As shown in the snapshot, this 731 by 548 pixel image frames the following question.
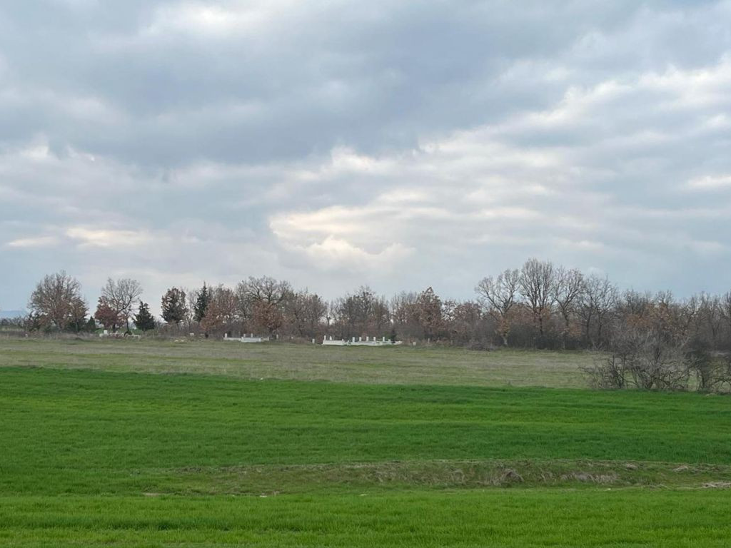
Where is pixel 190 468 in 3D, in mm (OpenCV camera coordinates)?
(-3975, 4413, 16813)

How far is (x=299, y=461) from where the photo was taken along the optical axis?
58.5ft

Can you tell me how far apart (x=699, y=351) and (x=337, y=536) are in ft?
97.9

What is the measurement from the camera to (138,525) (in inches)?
407

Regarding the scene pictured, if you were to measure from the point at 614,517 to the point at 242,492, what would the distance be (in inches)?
286

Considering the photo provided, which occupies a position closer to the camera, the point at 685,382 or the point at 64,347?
the point at 685,382

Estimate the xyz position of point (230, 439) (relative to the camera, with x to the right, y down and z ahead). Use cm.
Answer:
(-364, 445, 2000)

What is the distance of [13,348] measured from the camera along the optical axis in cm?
6471

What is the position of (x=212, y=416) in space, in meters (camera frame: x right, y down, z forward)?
(-4.85, 4.51, 23.51)

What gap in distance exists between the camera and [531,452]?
19.6m

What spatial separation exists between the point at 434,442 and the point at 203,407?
910 cm

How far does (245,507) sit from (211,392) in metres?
17.6

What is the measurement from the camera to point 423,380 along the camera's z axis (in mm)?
40884

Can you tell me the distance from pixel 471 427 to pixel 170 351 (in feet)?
172

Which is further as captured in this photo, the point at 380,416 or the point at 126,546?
the point at 380,416

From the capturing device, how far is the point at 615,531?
34.3ft

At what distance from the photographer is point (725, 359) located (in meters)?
34.5

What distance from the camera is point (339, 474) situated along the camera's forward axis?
1676 cm

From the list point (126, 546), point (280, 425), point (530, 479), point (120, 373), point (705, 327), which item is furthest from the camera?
point (705, 327)

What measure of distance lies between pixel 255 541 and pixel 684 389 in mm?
29954

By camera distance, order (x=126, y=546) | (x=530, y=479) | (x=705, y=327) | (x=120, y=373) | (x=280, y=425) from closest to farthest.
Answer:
(x=126, y=546) → (x=530, y=479) → (x=280, y=425) → (x=120, y=373) → (x=705, y=327)

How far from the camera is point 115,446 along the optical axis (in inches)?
728

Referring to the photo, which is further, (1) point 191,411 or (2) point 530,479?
(1) point 191,411
